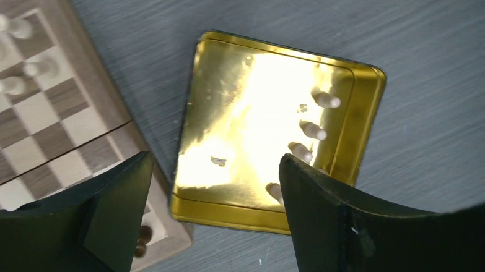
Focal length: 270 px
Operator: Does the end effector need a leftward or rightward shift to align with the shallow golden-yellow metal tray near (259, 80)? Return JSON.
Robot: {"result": "right"}
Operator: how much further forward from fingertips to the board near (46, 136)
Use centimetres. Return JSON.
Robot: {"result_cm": 6.9}
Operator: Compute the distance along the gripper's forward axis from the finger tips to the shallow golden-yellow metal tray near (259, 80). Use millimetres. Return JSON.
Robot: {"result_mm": 130}
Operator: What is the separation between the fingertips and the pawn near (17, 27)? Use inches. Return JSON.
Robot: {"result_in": 7.8}
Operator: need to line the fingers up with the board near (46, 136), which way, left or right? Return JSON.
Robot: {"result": "left"}
